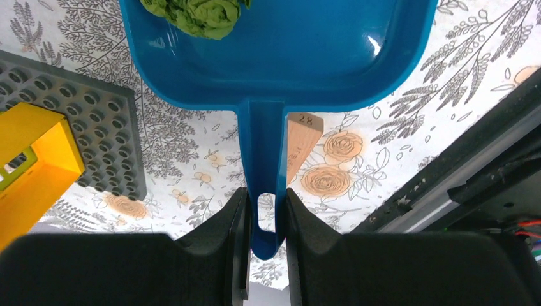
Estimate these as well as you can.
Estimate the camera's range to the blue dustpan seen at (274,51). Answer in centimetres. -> about 12.6 cm
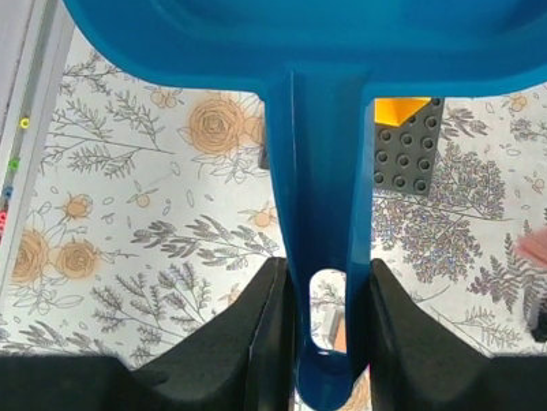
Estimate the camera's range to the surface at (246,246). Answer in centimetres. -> about 44.5 cm
